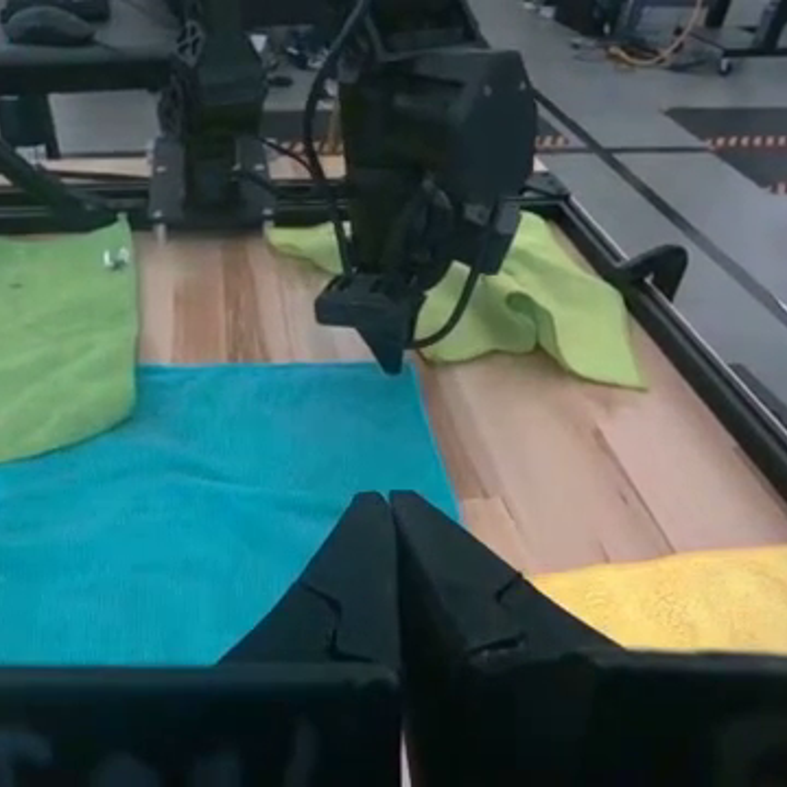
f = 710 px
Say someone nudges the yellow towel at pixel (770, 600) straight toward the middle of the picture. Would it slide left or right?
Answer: Left
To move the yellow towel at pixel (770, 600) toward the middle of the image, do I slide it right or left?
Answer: Left
